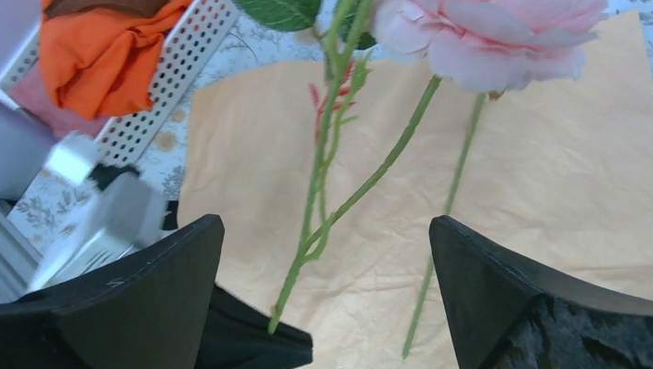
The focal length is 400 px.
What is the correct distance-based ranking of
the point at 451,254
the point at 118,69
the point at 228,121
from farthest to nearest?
the point at 228,121, the point at 118,69, the point at 451,254

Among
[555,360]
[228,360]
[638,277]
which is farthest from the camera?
[638,277]

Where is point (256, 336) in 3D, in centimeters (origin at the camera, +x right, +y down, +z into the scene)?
(-4.3, 9.4, 25.0)

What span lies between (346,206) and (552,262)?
0.702ft

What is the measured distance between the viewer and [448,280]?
12.9cm

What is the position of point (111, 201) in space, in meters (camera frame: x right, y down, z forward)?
(-0.089, 0.007, 0.166)

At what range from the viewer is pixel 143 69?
0.458 metres

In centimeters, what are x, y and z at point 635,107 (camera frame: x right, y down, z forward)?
(31.6, -7.9, 40.3)

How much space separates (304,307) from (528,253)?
9.50 inches

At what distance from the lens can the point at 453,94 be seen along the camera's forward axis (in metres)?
0.456

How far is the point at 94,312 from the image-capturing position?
7.0cm

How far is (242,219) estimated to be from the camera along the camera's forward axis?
489 millimetres

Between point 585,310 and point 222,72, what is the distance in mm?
542

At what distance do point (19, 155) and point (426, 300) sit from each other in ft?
2.066

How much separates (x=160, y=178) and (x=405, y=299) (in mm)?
349

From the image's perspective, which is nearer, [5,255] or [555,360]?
[555,360]

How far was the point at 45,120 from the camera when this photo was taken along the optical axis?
19.65 inches

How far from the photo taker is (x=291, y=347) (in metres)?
0.264

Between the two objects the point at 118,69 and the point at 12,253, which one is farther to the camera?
the point at 12,253

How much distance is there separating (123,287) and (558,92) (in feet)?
1.529

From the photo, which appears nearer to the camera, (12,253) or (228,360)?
(228,360)

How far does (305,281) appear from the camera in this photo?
45.4 centimetres

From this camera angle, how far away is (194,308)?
4.73 inches
